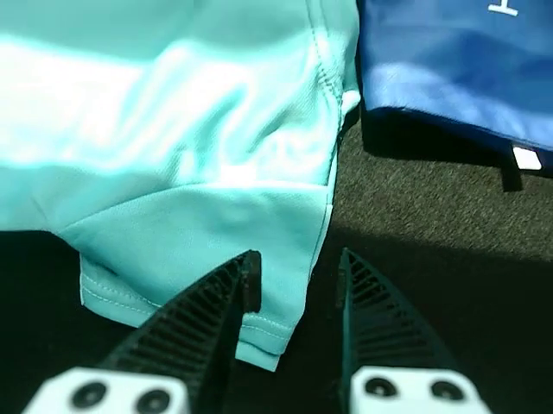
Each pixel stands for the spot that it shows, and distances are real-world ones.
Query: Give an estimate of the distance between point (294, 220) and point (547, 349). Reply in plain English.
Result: The segment joining point (294, 220) and point (547, 349) has a length of 181 millimetres.
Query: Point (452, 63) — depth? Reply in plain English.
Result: In this image, the depth of point (452, 63) is roughly 210 millimetres.
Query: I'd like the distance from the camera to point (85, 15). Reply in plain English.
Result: From the look of it, point (85, 15) is 219 millimetres from the camera.
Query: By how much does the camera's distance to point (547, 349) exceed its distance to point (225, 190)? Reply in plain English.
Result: In this image, point (547, 349) is behind point (225, 190) by roughly 33 millimetres.
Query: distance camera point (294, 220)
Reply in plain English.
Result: Relative to the camera, point (294, 220) sits at a depth of 215 millimetres.
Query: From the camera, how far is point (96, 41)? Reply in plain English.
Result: Along the camera's viewing axis, point (96, 41) is 220 millimetres out.
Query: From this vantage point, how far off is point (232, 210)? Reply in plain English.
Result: The depth of point (232, 210) is 211 millimetres.
